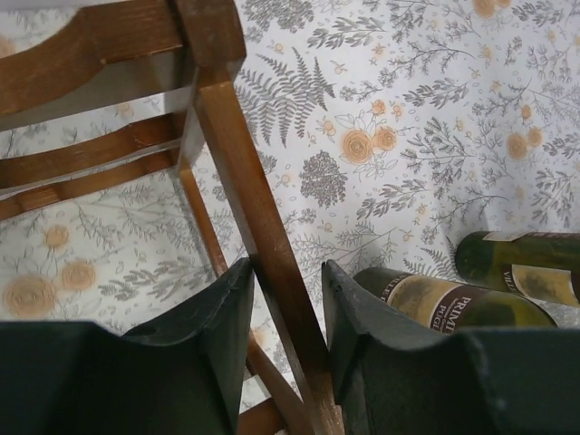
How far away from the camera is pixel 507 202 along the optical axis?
19.59 inches

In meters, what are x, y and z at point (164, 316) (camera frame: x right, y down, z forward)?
(-0.031, 0.023, 0.085)

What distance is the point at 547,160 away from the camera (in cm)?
52.5

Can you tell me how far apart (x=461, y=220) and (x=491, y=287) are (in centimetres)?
9.5

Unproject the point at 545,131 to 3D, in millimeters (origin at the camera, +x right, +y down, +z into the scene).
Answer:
(381, -133, 524)

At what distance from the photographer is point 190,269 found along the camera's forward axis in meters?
0.352

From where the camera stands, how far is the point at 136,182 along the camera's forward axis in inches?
13.20

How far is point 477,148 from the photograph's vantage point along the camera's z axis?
1.571 feet

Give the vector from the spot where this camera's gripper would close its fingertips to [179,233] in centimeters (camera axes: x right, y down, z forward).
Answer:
(-10.8, -0.7, 19.9)

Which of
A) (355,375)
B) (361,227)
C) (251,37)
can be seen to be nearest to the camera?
(355,375)

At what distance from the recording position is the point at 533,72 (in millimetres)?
516

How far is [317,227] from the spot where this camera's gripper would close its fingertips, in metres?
0.251

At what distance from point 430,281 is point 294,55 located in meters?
0.276

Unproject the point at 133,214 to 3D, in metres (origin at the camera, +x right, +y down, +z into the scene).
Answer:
(-0.150, -0.006, 0.335)

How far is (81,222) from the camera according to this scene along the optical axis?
12.58 inches

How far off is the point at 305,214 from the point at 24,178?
26.0 centimetres

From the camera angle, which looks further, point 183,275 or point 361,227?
point 361,227

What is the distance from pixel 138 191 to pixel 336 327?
11.21 inches

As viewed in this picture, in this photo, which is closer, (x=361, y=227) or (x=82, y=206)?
(x=82, y=206)

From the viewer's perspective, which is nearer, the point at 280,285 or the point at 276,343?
the point at 280,285

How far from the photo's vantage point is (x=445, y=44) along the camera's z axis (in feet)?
1.513

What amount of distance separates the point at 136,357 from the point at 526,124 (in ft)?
2.004

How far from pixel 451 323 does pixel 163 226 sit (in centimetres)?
26.6

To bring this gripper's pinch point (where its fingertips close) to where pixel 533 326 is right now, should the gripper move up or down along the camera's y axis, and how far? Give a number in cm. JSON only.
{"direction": "down", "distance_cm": 5.1}

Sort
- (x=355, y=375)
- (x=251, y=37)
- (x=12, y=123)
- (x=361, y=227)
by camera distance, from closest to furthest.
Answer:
(x=355, y=375)
(x=12, y=123)
(x=251, y=37)
(x=361, y=227)

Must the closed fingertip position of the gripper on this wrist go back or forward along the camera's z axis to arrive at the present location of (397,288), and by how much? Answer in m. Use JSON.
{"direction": "forward", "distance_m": 0.177}

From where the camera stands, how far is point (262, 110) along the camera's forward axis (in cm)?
37.8
